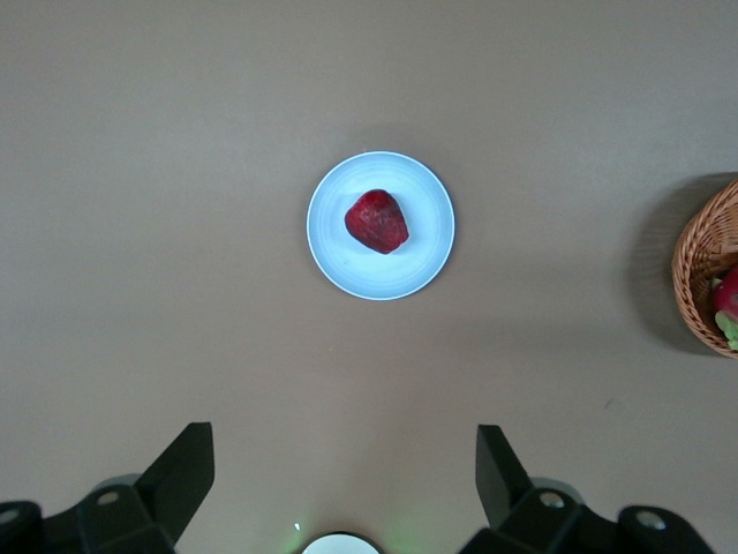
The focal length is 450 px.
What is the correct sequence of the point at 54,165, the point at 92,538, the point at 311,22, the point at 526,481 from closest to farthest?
1. the point at 92,538
2. the point at 526,481
3. the point at 311,22
4. the point at 54,165

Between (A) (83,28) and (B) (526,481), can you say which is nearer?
(B) (526,481)

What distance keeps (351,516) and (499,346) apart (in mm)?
360

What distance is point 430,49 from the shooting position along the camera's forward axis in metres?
0.578

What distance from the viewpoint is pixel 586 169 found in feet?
1.940

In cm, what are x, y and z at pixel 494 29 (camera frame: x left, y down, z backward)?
(-15.6, -32.4, -56.9)

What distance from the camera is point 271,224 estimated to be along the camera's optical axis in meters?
0.633

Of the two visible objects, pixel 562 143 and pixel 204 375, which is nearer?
pixel 562 143

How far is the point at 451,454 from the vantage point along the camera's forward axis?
2.220ft

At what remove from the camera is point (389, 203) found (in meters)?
0.556

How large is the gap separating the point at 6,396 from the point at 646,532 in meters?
0.902

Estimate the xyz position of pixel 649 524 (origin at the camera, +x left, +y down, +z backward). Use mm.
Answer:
(-59, 52, -94)

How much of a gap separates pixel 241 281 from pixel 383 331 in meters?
0.219

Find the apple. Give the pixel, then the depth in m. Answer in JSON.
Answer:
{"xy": [378, 221], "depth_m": 0.554}

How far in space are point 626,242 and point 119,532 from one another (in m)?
0.657

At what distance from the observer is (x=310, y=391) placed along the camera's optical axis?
674mm

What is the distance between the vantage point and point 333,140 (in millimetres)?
607

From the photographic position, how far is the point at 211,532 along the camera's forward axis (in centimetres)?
73.1
